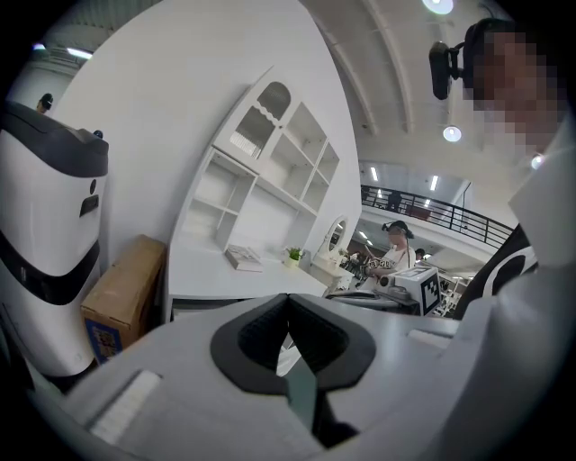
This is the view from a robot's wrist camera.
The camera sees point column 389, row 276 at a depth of 8.2 inches.
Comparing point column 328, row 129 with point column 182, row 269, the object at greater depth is point column 328, row 129.
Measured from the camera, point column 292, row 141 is 33.7 inches away.
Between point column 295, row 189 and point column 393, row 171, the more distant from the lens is point column 393, row 171.
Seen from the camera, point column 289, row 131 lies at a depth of 42.5 inches.
